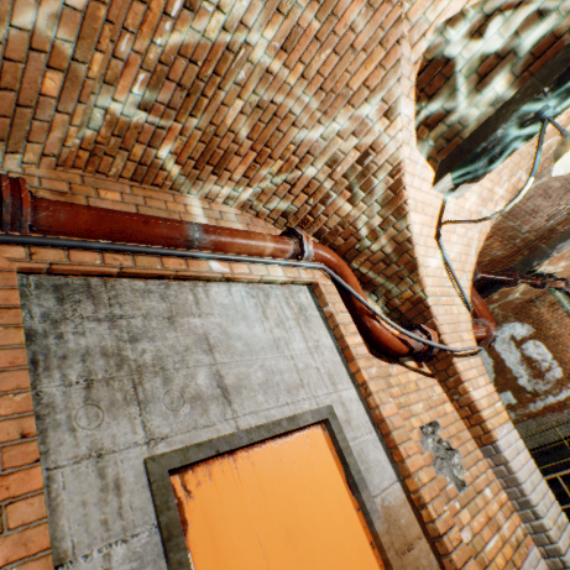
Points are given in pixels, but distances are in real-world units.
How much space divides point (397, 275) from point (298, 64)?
202 cm

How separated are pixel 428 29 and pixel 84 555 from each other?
129 inches

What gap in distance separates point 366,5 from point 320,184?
50.7 inches

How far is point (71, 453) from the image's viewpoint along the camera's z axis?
1.61 meters

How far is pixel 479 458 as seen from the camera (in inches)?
136

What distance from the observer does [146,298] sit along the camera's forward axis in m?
2.25

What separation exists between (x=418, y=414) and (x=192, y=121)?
9.33ft

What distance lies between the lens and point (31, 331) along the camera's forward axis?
1.79m

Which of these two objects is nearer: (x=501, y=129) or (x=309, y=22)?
(x=309, y=22)

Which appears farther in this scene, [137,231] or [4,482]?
[137,231]

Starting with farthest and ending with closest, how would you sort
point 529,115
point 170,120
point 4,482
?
point 529,115
point 170,120
point 4,482

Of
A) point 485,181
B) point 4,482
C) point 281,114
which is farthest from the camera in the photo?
point 485,181

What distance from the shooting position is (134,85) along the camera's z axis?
228cm

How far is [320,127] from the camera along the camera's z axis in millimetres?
2944

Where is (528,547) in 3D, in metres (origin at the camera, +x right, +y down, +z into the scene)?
(2.00, 2.15, 3.13)

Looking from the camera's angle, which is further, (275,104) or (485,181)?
(485,181)

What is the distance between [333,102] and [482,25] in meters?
1.07

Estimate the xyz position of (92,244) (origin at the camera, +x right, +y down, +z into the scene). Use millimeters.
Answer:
(-982, -208, 2071)

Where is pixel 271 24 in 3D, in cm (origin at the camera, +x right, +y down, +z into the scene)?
(-7, -147, 226)

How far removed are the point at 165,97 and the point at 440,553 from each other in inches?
128

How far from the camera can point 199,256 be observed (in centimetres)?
251

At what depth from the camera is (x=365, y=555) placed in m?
2.14

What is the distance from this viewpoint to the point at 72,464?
5.21ft
